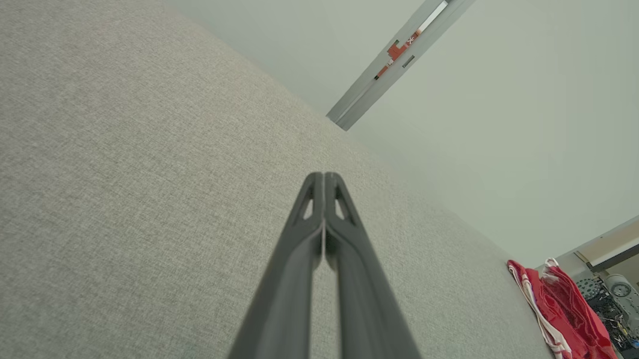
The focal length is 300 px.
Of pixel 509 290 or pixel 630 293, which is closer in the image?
pixel 509 290

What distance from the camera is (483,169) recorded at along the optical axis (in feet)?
2.916

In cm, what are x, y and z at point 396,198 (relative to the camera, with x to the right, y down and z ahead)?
(11.1, 2.6, 43.1)

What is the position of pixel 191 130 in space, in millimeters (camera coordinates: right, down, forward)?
(-115, -44, 257)

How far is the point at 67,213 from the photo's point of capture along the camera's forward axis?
0.536 feet

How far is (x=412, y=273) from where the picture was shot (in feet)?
1.097

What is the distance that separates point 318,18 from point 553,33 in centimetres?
53.9

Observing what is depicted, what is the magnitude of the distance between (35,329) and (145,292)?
50mm

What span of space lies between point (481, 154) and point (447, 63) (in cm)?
30.4

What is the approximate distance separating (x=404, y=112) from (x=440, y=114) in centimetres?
9.6

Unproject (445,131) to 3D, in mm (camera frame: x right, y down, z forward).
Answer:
(352, -134, 821)

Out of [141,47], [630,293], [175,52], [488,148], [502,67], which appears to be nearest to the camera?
[141,47]

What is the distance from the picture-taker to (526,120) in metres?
0.781

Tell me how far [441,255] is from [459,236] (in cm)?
12.7

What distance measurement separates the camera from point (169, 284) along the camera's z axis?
0.177 meters

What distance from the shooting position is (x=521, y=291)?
0.537 meters

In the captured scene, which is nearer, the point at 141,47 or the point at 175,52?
the point at 141,47

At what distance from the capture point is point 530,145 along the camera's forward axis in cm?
82.6

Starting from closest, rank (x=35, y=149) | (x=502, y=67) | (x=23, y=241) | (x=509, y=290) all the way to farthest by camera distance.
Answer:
(x=23, y=241)
(x=35, y=149)
(x=509, y=290)
(x=502, y=67)

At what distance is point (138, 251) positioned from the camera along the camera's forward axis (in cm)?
17.6

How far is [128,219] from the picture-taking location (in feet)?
0.600

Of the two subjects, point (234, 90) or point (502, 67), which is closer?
point (234, 90)

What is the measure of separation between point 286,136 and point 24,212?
0.797 feet
